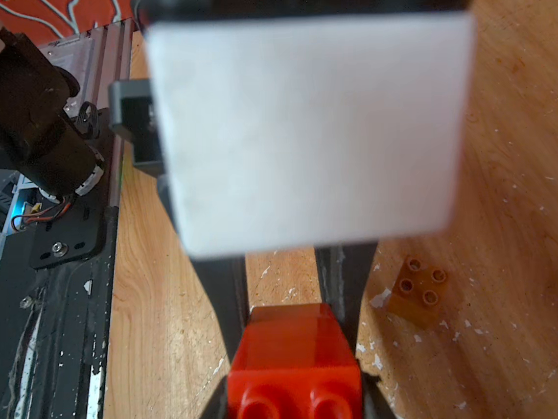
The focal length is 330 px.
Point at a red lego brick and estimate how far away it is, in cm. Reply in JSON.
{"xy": [294, 379], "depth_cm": 7.6}
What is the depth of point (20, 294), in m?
0.315
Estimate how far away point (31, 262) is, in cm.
32.7
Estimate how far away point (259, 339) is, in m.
0.095
